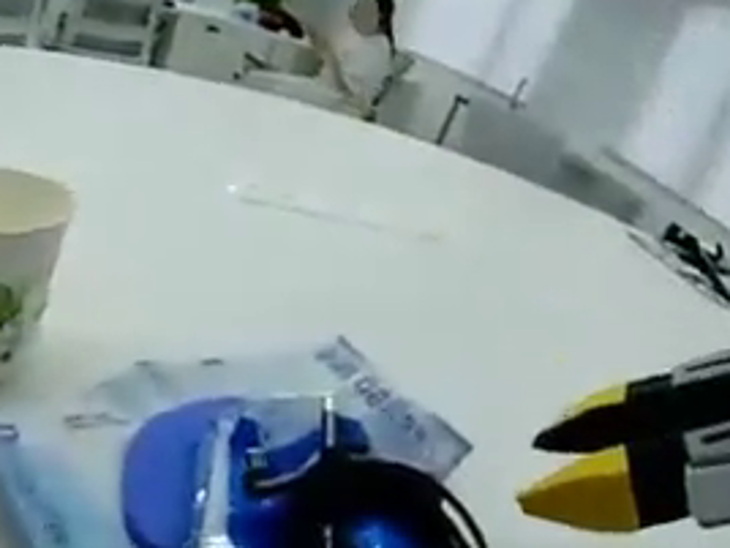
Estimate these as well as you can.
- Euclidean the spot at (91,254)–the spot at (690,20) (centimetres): 320.3
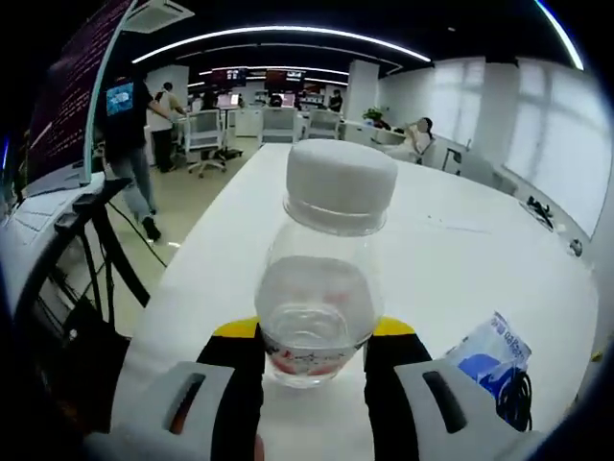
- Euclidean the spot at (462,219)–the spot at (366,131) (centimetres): 278.0
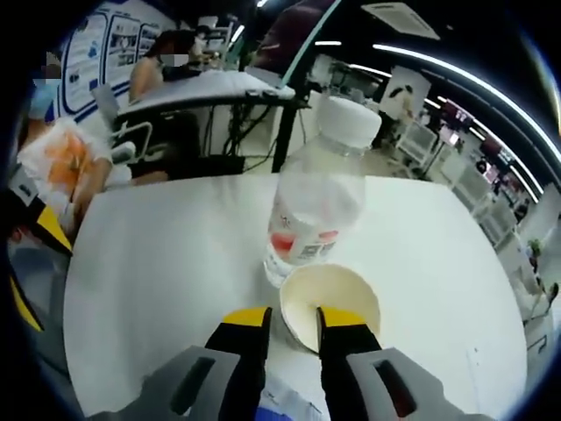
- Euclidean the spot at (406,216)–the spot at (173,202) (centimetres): 44.1
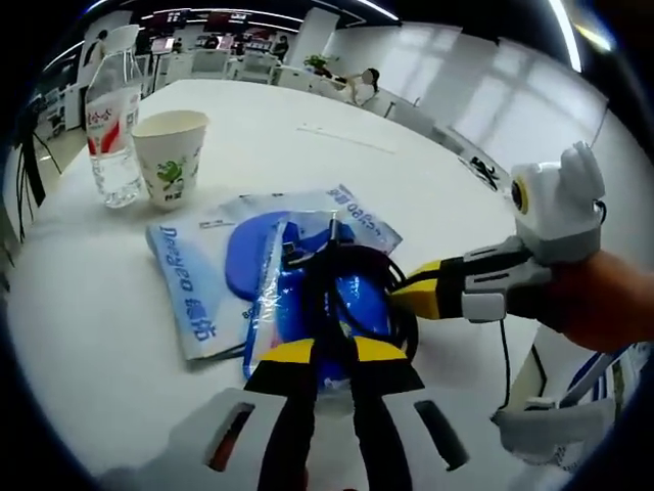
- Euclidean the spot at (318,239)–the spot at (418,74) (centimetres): 389.6
